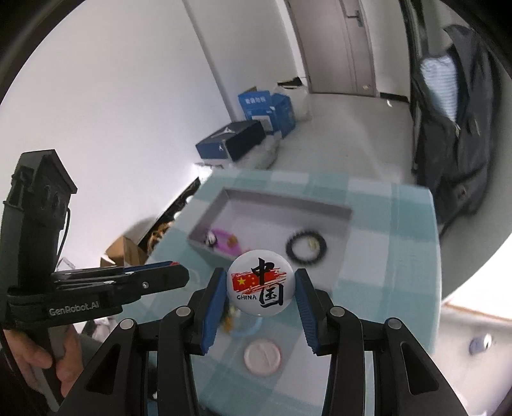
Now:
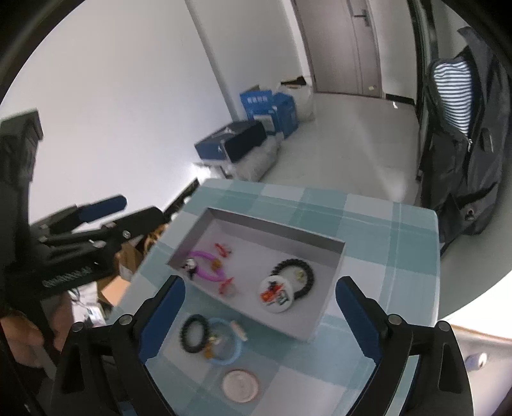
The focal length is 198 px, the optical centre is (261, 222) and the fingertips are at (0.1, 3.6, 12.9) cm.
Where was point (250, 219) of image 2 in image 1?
[265, 196]
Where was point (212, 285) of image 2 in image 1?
[231, 257]
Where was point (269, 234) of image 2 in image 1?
[282, 209]
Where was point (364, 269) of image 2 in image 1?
[370, 238]
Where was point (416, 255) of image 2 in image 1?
[415, 225]
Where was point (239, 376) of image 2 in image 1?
[261, 346]
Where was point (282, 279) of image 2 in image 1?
[296, 249]
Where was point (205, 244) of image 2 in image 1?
[221, 223]
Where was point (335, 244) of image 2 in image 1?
[344, 212]
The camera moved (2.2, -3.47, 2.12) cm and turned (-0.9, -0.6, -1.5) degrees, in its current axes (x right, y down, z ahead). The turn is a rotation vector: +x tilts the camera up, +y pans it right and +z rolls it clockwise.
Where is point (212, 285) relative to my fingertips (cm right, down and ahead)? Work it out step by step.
In image 1: (231, 257)
Lens distortion: too large to triangulate
Depth: about 24.0 cm
Right of the camera: about -6.2 cm
Down from the camera: about 8.1 cm
Offset = (right, down, depth) - fingertips = (-6.2, 8.1, 24.0) - (0.1, 3.6, 12.9) = (-6.3, 4.5, 11.1) cm
Would closing now pinch that exact spot? no
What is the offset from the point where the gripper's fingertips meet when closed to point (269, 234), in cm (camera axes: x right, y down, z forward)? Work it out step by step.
In image 1: (282, 209)
Lens distortion: small
With the camera's turn undone = (282, 209) rotated by (0.9, 0.6, 1.5) degrees = (284, 206)
Shift in y = 206 - 234 = -28 px
Pixels from centre = 206 - 222 = -16 px
Depth = (focal length * move down - pixels from centre * move ahead) / shift = (198 * (-3.47) - (-16) * 2.12) / (-28) = (-687.06 - (-33.92)) / (-28) = -653.14 / (-28) = 23.3 cm
Right of the camera = (x - centre x) * depth / focal length = (269 - 261) * 23.3 / 198 = 0.9 cm
Down from the camera = (y - centre y) * depth / focal length = (234 - 222) * 23.3 / 198 = 1.4 cm
Offset = (right, down, depth) - fingertips = (0.9, 1.4, 23.3) - (0.1, 3.6, 12.9) = (0.8, -2.2, 10.4) cm
Would closing now pinch that exact spot? no
